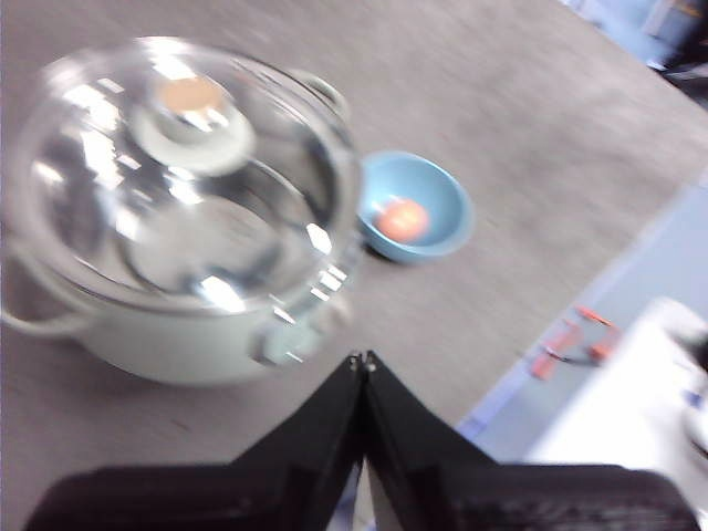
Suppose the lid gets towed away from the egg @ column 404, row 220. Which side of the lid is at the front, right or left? Left.
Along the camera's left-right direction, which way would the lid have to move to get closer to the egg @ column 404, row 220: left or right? Right.
